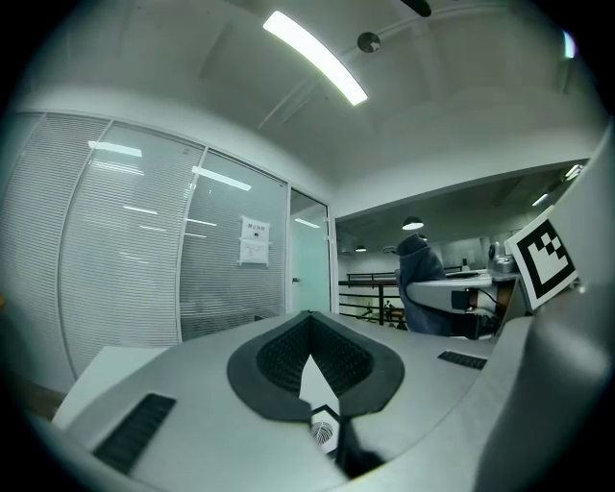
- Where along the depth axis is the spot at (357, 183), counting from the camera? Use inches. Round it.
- ~98 inches
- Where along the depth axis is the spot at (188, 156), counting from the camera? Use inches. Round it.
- ~42 inches
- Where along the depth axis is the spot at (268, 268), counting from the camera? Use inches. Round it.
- ~62 inches
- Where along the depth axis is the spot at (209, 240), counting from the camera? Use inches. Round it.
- ~46 inches
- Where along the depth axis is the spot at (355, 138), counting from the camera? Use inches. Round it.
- ~97 inches
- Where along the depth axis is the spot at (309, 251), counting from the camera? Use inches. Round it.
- ~107 inches
